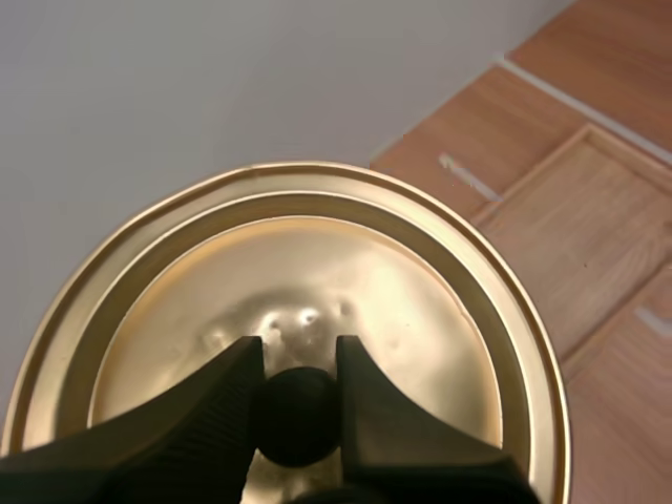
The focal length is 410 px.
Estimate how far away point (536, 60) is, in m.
0.524
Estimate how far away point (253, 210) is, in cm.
14.6
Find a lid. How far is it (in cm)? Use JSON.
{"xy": [295, 254], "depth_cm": 14.7}
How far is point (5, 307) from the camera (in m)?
0.309
